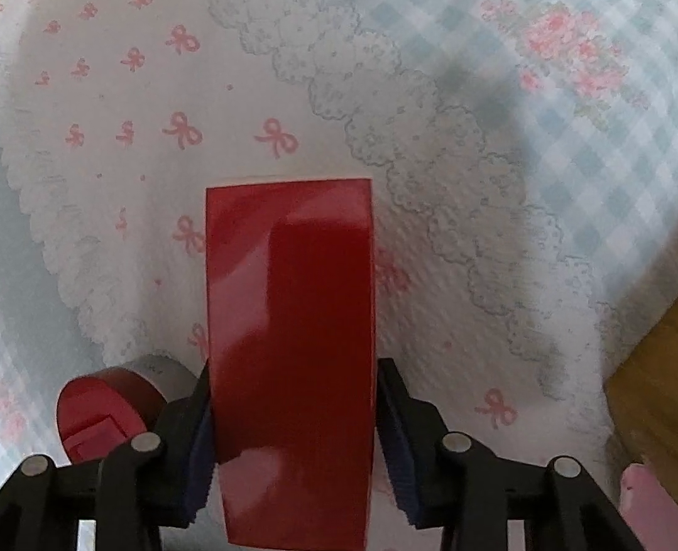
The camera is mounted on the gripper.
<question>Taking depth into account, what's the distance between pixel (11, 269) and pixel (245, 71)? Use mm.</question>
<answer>159 mm</answer>
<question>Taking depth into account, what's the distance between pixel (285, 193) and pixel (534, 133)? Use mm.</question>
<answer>82 mm</answer>
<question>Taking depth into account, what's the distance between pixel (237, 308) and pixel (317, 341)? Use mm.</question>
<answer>21 mm</answer>
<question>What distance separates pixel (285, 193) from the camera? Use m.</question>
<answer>0.091 m</answer>
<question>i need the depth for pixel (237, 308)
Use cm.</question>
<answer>9.2 cm</answer>
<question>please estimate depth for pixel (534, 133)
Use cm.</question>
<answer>10.7 cm</answer>
